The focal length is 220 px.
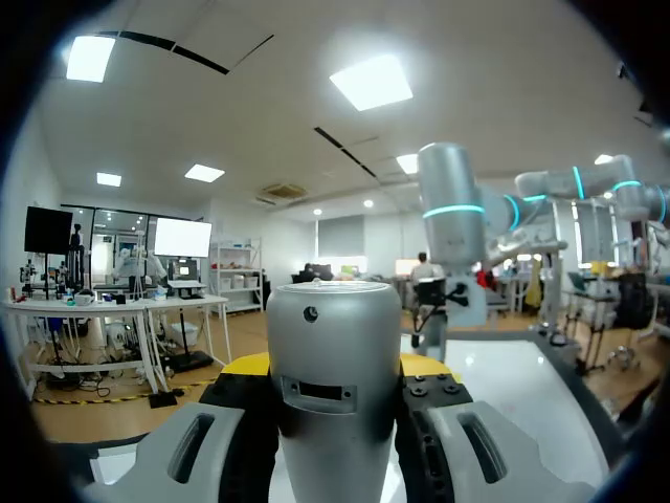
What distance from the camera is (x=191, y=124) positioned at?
5.875ft

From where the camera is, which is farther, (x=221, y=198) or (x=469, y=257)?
(x=221, y=198)

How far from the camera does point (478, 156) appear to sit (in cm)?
261.1

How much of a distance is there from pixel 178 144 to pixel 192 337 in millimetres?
2552

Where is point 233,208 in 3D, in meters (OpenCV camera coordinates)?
(-2.507, -1.208, 4.731)

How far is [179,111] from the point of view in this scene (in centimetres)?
151.4

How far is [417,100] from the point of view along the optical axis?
1.719 metres

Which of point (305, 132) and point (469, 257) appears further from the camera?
point (305, 132)

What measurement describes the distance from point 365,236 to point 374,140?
315.0cm

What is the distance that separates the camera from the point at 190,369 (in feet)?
5.384

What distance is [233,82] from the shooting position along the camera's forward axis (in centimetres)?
136.4

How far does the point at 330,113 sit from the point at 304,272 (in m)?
4.455

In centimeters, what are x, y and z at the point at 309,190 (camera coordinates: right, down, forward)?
(-63.6, -142.6, 441.5)

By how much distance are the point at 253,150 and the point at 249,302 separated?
354.6 cm

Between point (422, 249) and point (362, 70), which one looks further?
point (422, 249)

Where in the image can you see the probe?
(335,388)

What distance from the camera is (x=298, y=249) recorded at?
244.98 inches

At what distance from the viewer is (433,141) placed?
246.9 cm
